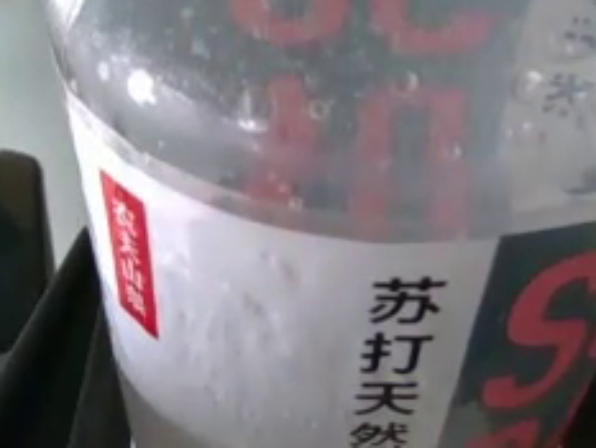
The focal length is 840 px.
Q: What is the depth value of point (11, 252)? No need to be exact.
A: 55 cm
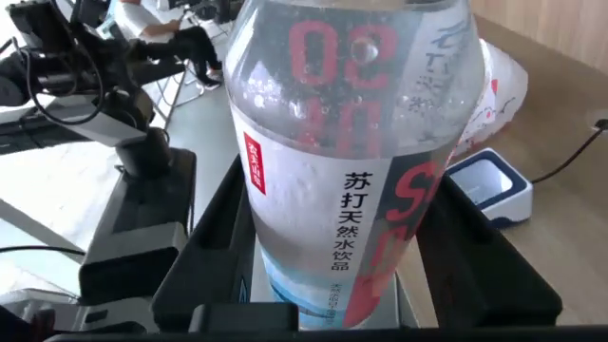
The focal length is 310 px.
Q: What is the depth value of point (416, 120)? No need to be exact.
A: 6 cm
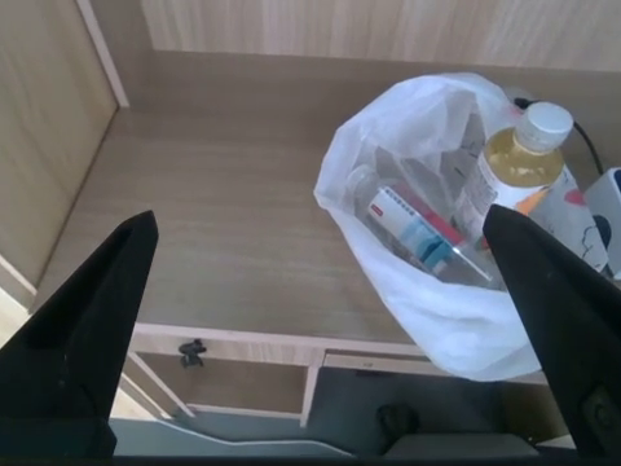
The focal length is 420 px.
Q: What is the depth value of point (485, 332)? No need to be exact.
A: 38 cm
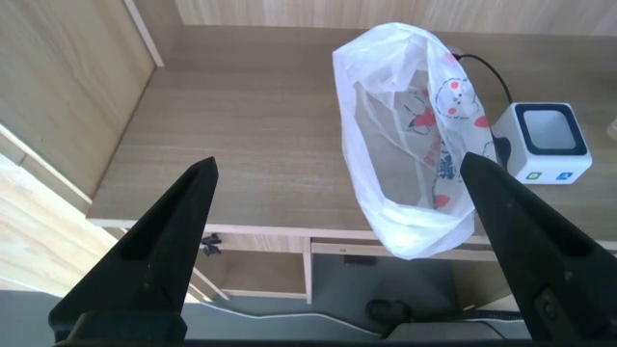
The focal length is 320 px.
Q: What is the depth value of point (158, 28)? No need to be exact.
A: 60 cm
